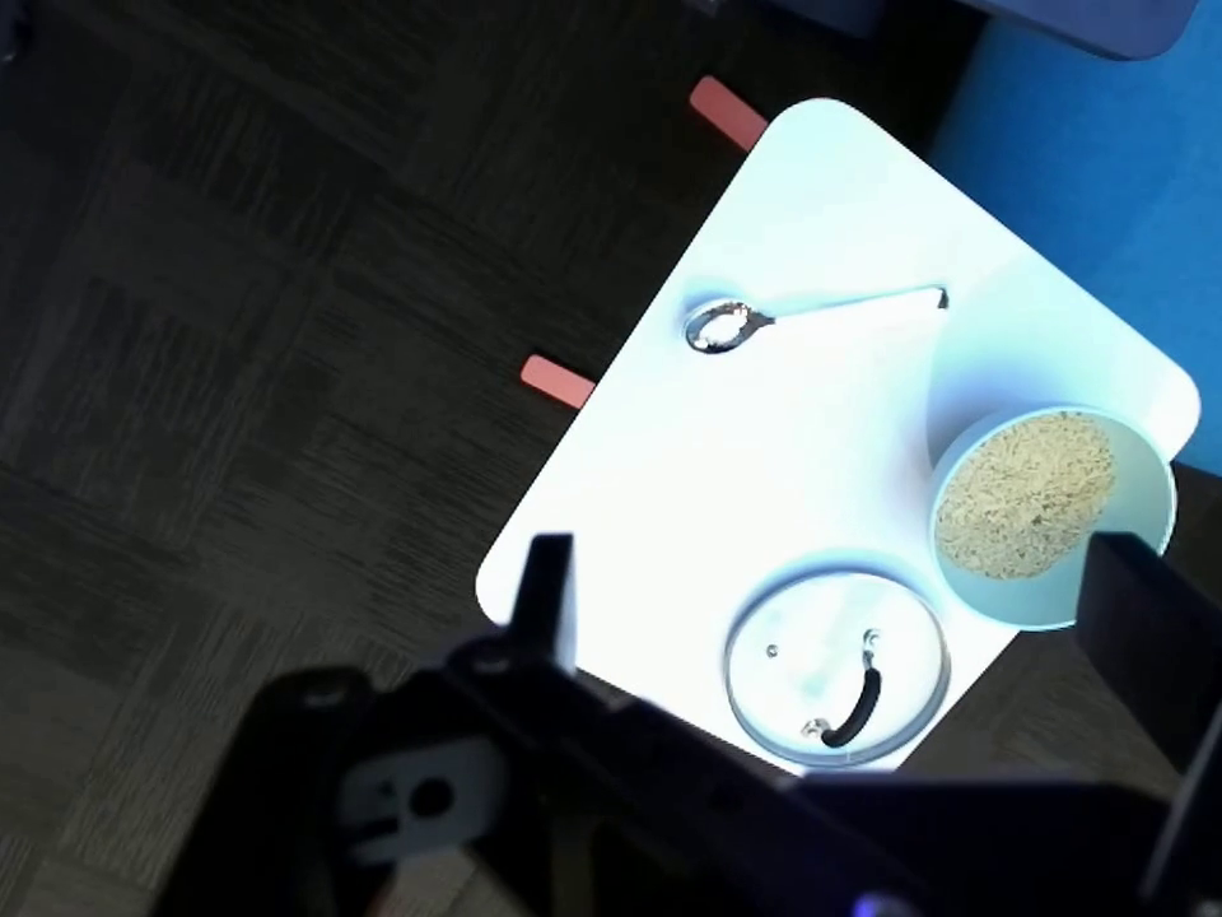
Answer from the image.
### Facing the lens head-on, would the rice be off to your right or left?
Left

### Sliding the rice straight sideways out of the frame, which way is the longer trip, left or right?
Left

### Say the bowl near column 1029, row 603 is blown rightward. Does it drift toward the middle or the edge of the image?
The edge

